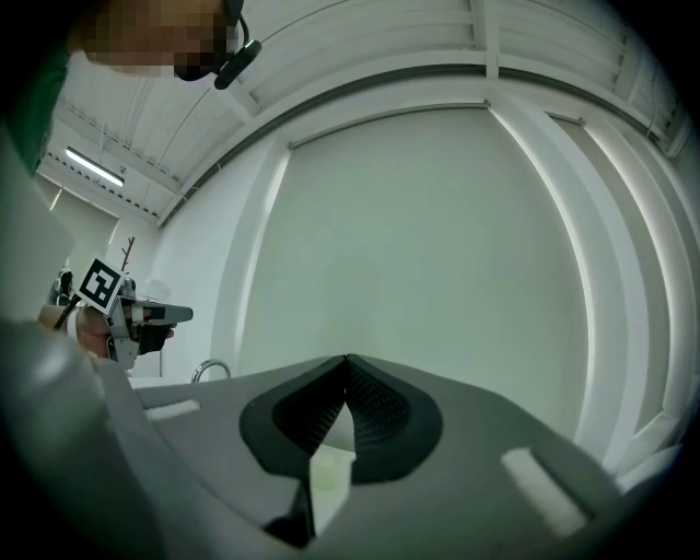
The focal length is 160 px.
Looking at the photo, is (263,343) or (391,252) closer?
(391,252)

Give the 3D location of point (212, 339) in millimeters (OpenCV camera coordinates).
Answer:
(-667, 302, 643)

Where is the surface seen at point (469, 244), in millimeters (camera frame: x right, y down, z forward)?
(427, -119, 506)

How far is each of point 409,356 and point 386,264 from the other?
0.325m

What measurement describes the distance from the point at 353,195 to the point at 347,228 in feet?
0.624

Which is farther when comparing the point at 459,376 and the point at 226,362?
the point at 226,362

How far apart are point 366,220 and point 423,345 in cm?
52.7

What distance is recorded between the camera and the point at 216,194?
45.54 inches

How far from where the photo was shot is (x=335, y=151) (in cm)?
92.9

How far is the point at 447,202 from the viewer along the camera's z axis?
57.5 cm

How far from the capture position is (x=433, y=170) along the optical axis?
2.098 feet

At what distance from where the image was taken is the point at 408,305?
1.730ft

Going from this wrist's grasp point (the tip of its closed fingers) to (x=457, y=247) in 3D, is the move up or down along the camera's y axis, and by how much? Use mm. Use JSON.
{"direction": "up", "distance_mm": 160}

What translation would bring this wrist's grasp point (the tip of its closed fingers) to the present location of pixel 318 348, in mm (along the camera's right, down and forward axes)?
(-110, 215, 488)

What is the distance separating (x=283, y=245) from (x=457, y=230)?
79.8 centimetres

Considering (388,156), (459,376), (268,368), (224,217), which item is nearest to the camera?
(459,376)

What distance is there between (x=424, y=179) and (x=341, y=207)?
0.405 metres

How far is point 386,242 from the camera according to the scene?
0.620 meters

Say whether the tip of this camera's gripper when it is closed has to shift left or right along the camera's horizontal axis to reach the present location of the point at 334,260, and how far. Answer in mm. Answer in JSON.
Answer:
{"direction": "left", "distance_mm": 57}

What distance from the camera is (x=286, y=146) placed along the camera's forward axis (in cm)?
112.1

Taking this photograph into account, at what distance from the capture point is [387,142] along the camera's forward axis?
2.605 ft

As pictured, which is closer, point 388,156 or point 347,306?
point 347,306

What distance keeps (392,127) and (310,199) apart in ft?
2.390

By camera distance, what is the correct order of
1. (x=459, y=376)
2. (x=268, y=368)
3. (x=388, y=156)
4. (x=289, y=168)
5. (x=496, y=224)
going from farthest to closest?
(x=289, y=168) → (x=388, y=156) → (x=268, y=368) → (x=496, y=224) → (x=459, y=376)

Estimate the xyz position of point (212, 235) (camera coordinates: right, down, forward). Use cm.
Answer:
(-92.1, -28.4, 90.9)

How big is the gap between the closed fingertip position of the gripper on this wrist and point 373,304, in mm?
475

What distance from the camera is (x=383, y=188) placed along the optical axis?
0.701 metres
